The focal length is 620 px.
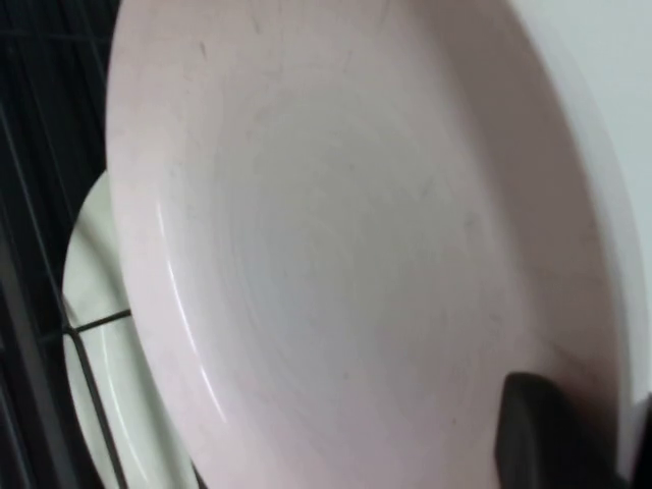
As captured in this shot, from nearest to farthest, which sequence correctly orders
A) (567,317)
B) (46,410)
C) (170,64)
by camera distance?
(567,317) → (170,64) → (46,410)

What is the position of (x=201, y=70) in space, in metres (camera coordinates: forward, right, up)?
(0.195, -0.039, 0.059)

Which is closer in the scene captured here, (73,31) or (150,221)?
(150,221)

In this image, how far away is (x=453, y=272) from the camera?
0.507 ft

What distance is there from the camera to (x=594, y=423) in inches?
4.57

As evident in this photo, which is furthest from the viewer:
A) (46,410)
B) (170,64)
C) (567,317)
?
(46,410)

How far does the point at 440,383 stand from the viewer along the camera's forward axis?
167mm

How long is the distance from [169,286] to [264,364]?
49 millimetres

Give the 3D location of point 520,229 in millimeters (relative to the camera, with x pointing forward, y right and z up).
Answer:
(130, 41, 6)

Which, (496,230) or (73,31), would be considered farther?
(73,31)

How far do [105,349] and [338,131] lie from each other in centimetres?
20.0

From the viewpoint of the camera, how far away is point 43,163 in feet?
1.04

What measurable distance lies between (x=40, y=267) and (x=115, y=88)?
13.2cm

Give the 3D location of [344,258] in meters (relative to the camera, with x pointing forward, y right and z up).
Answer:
(0.184, 0.006, 0.000)

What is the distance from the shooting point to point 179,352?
23.8 centimetres

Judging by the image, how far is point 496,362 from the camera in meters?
0.15

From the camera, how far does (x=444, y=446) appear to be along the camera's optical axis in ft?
0.55

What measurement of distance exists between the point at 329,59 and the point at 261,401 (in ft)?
0.41

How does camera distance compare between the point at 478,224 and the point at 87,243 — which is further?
the point at 87,243

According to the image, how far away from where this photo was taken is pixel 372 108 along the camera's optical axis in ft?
0.53

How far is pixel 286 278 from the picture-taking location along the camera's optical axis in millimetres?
206

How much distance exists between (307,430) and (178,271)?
0.253 feet

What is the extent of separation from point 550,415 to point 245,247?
0.14 m
